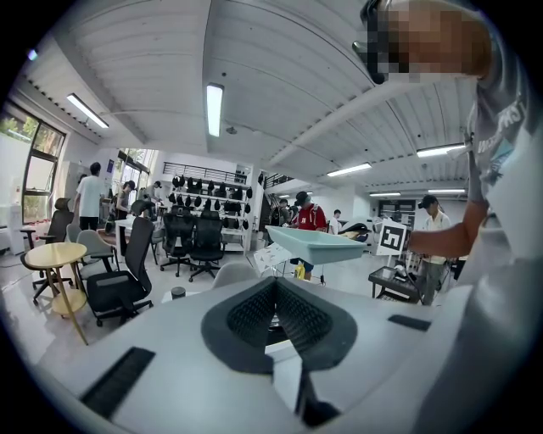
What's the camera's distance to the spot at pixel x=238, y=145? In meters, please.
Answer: 3.033 meters.
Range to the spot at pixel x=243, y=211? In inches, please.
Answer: 137.4 inches.
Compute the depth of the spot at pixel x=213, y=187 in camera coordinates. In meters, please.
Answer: 2.846 meters.
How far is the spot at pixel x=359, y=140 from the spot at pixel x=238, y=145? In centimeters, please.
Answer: 281.7 centimeters.
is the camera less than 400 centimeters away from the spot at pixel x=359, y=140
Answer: Yes.
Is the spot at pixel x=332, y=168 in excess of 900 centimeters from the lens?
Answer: No.
